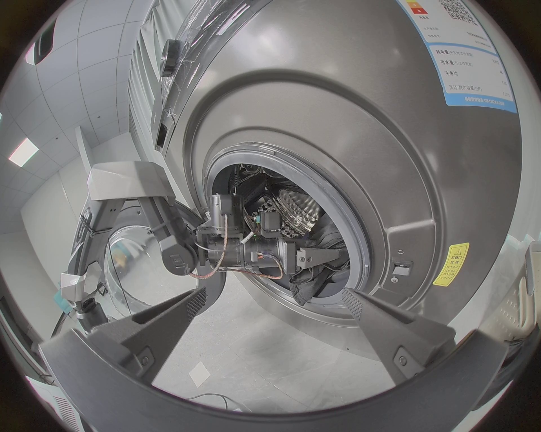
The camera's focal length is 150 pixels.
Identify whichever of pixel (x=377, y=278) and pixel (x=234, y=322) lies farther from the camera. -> pixel (x=234, y=322)
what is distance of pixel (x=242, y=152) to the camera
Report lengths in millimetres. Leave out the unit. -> 157
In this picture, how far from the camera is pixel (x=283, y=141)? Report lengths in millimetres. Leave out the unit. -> 127
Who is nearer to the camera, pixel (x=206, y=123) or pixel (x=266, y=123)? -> pixel (x=266, y=123)
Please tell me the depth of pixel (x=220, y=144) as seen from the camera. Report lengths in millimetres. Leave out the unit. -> 185
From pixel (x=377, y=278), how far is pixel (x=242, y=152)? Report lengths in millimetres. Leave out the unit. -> 214
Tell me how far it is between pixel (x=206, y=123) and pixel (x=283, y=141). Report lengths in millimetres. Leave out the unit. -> 129
